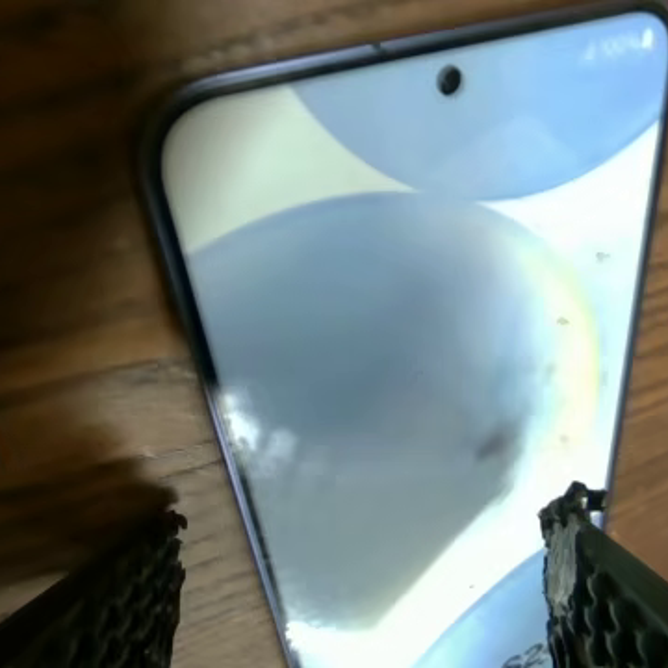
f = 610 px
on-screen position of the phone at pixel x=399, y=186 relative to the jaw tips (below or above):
above
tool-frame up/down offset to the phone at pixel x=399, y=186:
2.1 inches up
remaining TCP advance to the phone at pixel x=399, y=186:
0.6 inches
